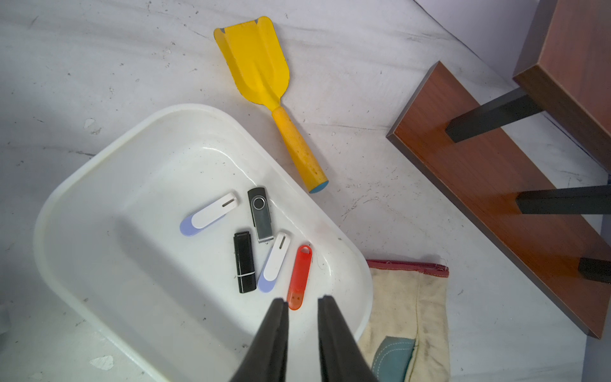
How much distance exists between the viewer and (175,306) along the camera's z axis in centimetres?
20.8

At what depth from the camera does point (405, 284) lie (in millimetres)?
268

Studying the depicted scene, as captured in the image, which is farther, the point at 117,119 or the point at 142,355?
the point at 117,119

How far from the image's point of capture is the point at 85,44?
21.9cm

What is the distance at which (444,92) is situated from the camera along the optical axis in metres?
0.320

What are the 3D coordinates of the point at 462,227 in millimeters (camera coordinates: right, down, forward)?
(238, 56, 318)

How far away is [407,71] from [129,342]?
1.401ft

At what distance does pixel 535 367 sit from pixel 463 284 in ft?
0.563

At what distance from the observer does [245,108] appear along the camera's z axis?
0.835ft

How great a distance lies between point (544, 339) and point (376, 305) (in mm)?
311

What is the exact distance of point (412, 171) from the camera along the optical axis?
30.7 centimetres

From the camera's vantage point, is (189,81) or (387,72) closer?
(189,81)

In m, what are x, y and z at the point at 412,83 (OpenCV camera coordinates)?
(0.170, -0.148, 0.328)

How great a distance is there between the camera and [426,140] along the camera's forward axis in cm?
30.0

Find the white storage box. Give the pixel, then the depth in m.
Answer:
(100, 158), 0.166 m

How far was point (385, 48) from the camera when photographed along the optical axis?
0.323 meters

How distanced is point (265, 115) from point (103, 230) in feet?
0.642

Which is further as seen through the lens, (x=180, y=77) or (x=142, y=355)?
(x=180, y=77)
